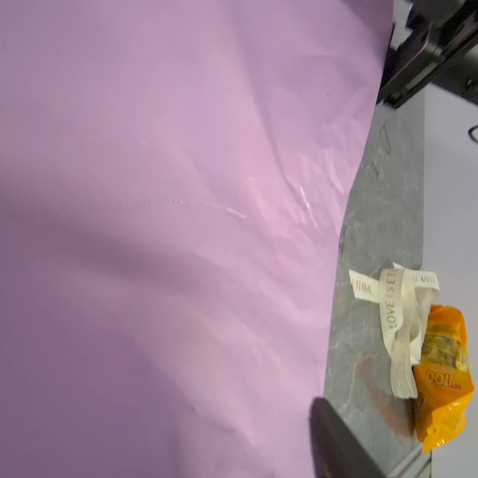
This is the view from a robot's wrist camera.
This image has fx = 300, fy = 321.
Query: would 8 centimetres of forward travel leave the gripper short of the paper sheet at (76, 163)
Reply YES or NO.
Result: NO
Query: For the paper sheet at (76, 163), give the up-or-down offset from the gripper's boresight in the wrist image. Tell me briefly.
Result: About 6.3 centimetres up.
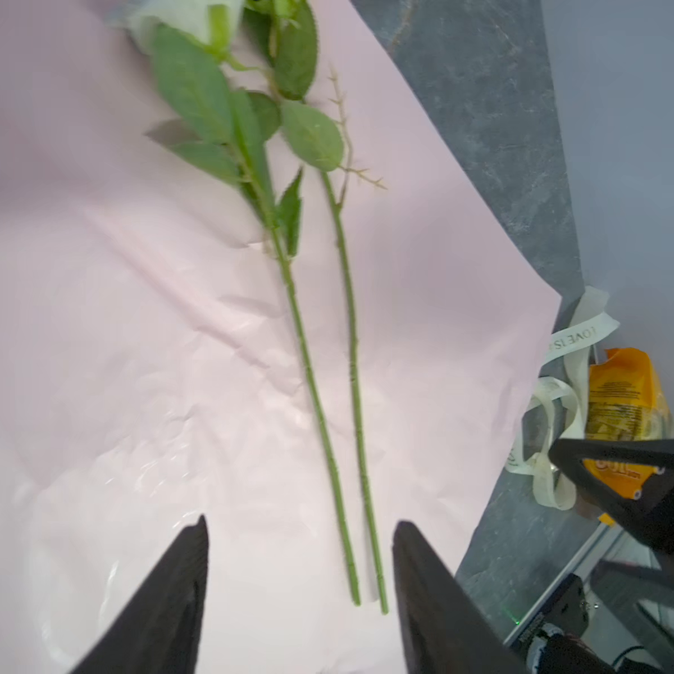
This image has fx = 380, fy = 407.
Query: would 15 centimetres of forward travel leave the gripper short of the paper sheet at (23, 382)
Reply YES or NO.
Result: NO
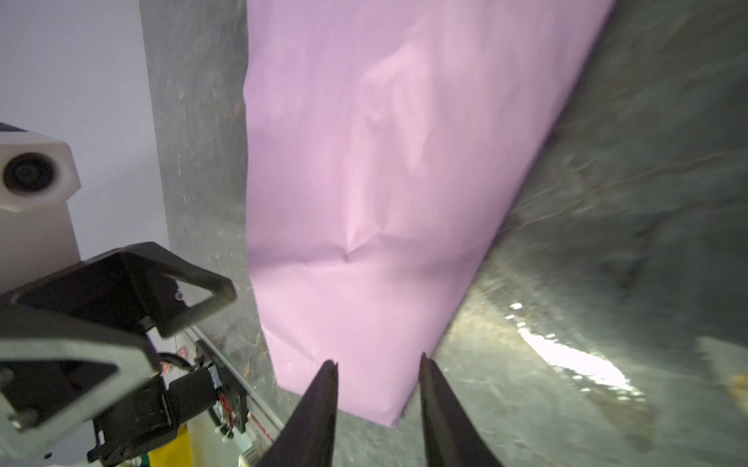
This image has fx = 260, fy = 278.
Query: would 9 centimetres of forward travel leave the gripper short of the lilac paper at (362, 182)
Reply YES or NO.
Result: NO
